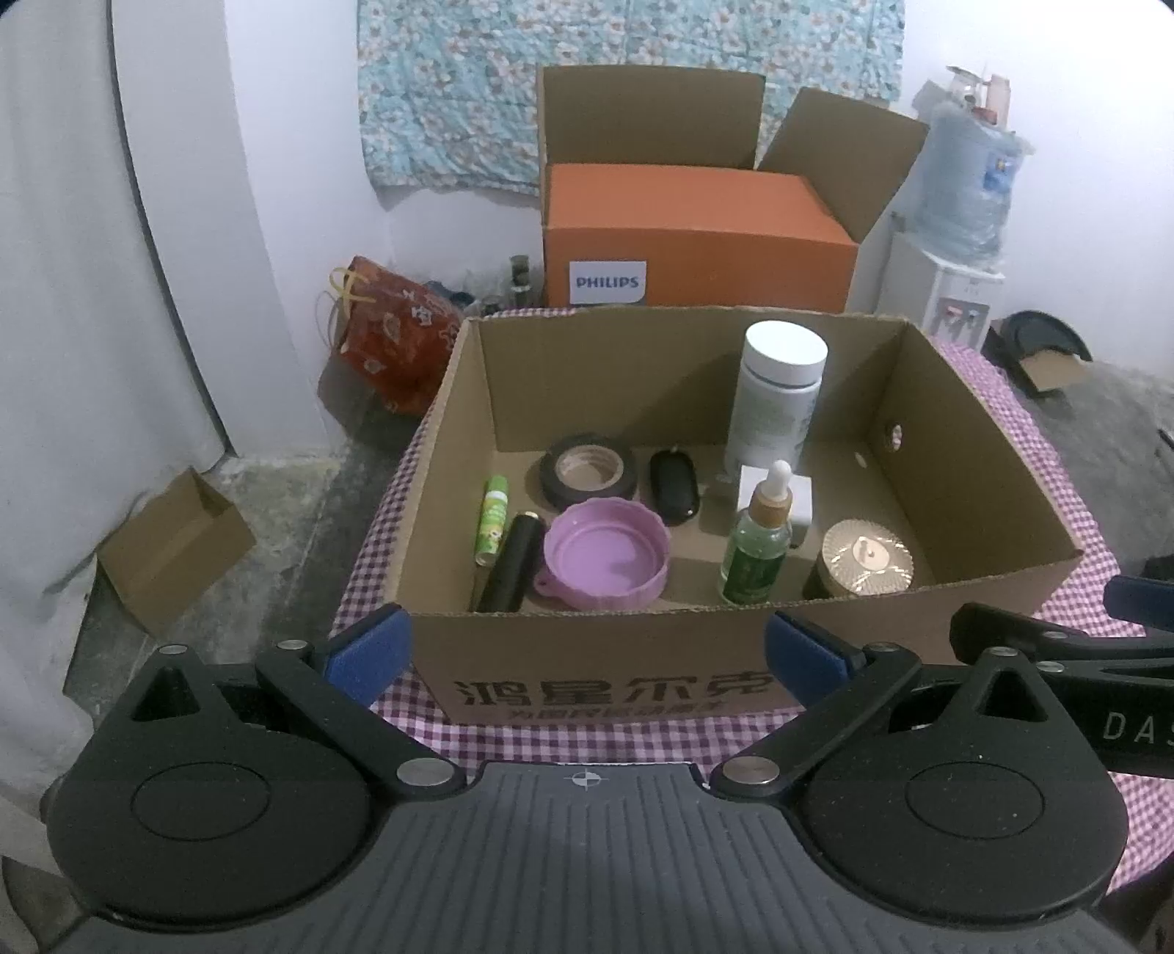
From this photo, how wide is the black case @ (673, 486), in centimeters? 3 cm.
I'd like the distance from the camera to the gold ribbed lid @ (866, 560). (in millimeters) 265 mm.
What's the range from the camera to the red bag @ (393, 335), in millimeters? 951 mm.
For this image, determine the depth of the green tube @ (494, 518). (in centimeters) 33 cm.
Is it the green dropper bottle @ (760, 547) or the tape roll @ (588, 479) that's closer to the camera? The green dropper bottle.
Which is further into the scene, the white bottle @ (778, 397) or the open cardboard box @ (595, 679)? The white bottle.
